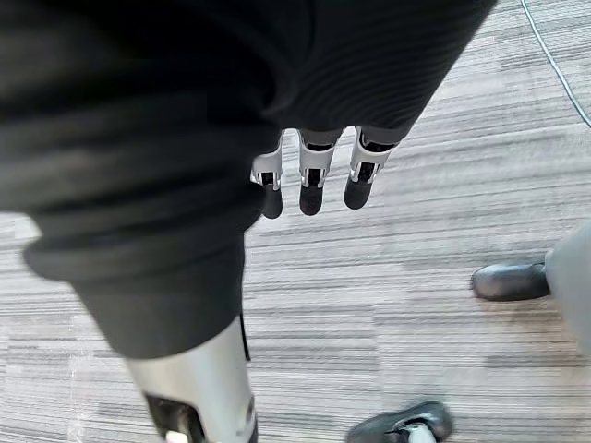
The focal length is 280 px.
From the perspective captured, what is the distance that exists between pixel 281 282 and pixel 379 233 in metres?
0.217

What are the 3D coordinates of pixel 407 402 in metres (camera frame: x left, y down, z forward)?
(-0.206, 0.294, 0.480)

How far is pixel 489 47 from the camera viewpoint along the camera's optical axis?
553 millimetres

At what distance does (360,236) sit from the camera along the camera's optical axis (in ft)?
1.782

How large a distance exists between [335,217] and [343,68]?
504 millimetres

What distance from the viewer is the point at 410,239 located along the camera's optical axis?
20.57 inches

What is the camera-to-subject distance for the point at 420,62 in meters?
0.067

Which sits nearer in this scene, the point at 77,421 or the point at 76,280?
the point at 76,280

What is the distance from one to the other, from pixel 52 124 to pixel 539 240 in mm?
640

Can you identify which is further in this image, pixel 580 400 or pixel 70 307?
pixel 70 307

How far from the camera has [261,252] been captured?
58.3 centimetres

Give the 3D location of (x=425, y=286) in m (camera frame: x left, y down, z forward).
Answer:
(-0.248, 0.098, 0.504)

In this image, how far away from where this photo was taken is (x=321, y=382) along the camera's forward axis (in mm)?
516

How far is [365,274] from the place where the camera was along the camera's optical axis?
52.9 centimetres

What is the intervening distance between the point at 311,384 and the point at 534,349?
0.378 m

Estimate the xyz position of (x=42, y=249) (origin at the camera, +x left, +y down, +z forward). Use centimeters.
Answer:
(4.5, 0.3, 5.0)

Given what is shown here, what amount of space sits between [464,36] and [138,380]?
0.357ft

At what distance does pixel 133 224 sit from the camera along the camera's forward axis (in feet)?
0.159

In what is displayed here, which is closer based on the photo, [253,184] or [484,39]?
[253,184]

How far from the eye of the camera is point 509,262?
0.482 meters

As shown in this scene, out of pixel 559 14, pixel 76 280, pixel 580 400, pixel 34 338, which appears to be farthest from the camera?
pixel 34 338

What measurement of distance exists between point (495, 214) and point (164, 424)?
0.598 m

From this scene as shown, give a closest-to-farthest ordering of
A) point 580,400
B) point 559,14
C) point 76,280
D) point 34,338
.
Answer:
point 76,280
point 580,400
point 559,14
point 34,338
